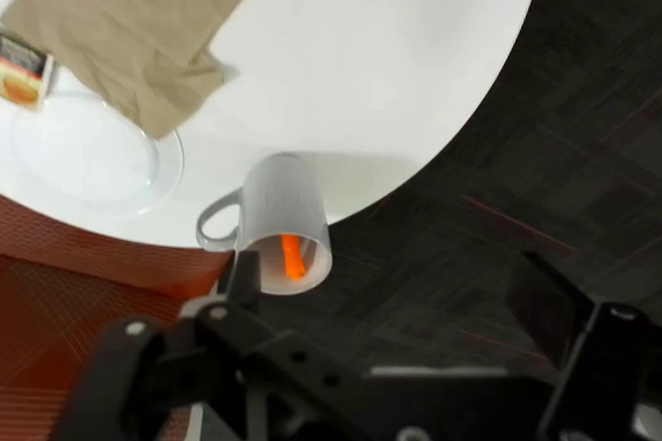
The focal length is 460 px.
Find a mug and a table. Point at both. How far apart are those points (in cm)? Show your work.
Mug: pixel (278, 199), depth ≈ 42.6 cm
Table: pixel (343, 70), depth ≈ 42.1 cm
Gap across the image ≈ 13.2 cm
Depth gap = 42.6 − 42.1 = 0.5 cm
Distance = √(gap across the image² + depth gap²) = √(13.2² + 0.5²) = 13.2 cm
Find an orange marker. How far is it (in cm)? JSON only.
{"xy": [293, 258], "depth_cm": 45.4}
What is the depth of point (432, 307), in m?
1.95
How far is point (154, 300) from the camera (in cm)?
105.4
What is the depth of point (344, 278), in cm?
178.7
